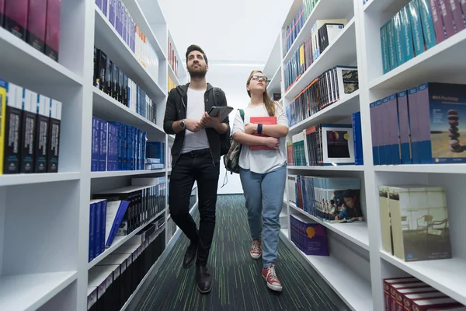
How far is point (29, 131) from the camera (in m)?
0.571
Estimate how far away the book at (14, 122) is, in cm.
52.6
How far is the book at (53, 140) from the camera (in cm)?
66.4
